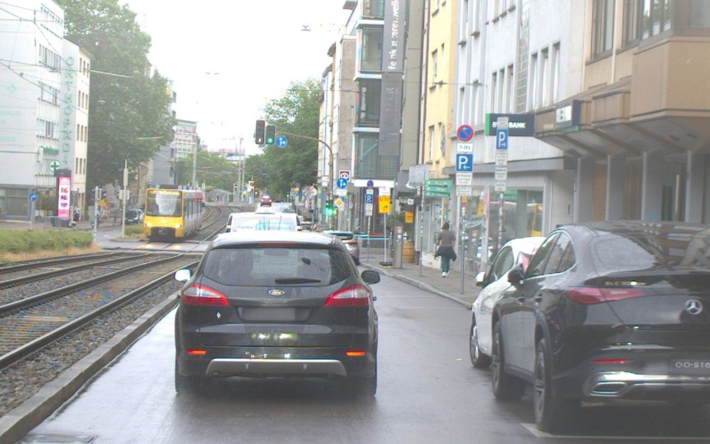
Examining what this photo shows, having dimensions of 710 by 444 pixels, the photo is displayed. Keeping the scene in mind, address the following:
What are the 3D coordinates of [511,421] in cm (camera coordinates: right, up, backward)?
(125, -159, -1596)

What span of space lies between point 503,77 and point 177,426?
152ft

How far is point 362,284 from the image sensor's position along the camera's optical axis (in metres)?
16.7

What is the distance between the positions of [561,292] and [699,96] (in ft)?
42.5

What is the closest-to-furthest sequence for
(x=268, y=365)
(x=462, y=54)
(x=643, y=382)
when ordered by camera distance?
1. (x=643, y=382)
2. (x=268, y=365)
3. (x=462, y=54)

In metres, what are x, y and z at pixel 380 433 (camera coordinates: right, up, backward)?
(0.19, -1.58, -14.91)

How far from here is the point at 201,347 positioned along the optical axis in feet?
54.6

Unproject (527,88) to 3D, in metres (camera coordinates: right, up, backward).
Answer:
(4.42, 3.41, -51.40)

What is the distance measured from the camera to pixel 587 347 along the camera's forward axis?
14.4m

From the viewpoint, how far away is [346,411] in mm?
16501

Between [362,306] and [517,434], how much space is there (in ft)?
8.57

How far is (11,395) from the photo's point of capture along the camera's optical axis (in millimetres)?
16922

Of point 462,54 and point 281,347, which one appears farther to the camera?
point 462,54

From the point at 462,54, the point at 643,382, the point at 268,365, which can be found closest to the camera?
the point at 643,382

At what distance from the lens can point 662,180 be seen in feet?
111

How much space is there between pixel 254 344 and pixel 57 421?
91.3 inches

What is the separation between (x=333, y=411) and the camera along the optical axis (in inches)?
650

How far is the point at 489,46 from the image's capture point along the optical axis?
212 ft

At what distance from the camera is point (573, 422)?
47.7 ft

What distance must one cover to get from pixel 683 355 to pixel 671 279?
0.56m

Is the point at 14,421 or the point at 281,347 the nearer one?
the point at 14,421

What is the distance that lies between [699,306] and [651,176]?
26.9 meters

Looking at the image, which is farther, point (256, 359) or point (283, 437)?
point (256, 359)
